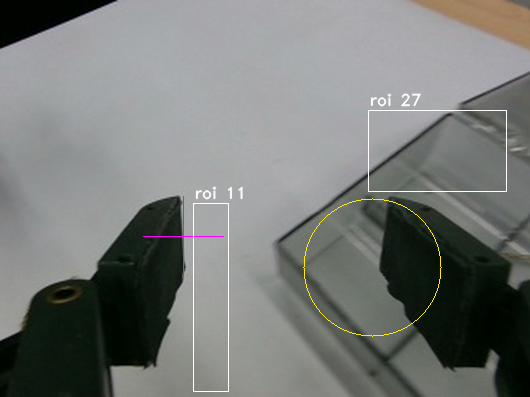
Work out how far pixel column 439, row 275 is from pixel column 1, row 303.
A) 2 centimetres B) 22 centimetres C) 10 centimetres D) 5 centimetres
B
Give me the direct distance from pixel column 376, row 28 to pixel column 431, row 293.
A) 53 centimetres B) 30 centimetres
B
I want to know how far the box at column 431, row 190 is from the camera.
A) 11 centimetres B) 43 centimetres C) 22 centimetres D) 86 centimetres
C
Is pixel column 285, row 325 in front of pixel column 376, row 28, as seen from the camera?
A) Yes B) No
A
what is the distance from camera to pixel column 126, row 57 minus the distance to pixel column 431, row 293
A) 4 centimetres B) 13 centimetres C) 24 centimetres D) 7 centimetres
C
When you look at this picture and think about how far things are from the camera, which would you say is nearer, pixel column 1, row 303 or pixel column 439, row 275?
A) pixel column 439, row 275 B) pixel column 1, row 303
A
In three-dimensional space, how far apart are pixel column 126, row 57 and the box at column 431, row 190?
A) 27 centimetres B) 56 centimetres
A
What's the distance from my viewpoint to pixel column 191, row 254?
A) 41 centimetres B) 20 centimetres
B
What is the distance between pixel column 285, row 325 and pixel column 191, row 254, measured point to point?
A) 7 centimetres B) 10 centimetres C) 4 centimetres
A
